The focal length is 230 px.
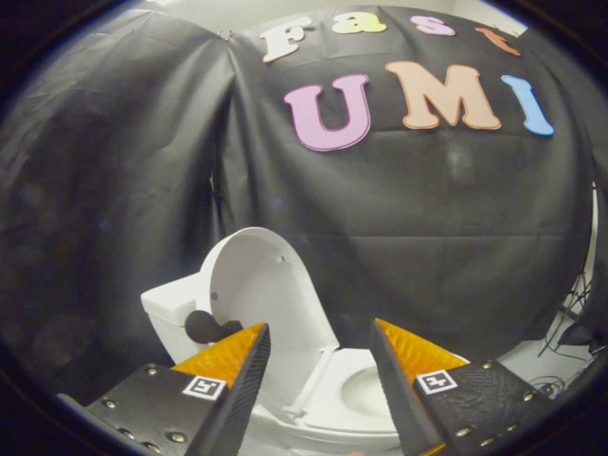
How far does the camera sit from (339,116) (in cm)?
71.9

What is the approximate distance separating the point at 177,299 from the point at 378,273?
2.066 feet

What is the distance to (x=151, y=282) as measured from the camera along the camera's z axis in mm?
528

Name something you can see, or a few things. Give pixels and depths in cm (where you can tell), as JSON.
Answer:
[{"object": "black knob-like handle", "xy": [209, 326]}, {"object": "seat", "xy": [330, 401], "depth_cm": 33.1}, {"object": "bowl", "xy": [367, 394]}, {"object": "tank", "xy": [170, 310], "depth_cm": 24.0}]

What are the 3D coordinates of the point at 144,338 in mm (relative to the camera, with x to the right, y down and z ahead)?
(-472, 355, 471)

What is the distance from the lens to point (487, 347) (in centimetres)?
54.5

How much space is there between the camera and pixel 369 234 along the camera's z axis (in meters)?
0.728

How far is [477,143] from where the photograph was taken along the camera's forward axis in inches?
20.89

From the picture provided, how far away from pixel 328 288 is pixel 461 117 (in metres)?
0.840

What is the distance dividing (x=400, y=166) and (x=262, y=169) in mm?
495

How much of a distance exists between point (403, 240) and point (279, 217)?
45.5 cm

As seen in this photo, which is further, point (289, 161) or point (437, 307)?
point (289, 161)

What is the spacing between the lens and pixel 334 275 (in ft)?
2.613

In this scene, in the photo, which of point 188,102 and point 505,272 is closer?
point 505,272

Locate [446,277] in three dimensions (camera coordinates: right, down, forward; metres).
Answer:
(0.459, 0.180, 0.626)

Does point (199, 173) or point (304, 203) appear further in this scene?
point (304, 203)

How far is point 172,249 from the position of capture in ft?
1.935

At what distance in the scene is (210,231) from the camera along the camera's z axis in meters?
0.723
